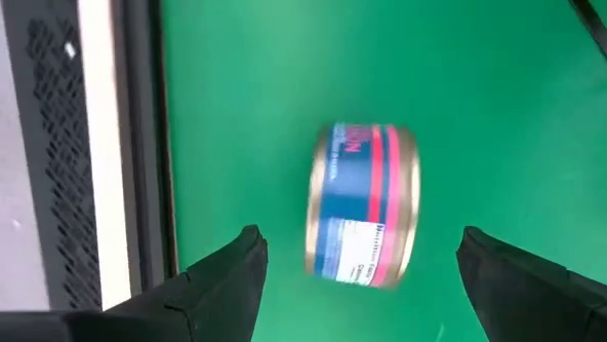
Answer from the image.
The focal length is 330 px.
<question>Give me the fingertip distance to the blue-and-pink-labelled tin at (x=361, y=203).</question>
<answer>31 mm</answer>
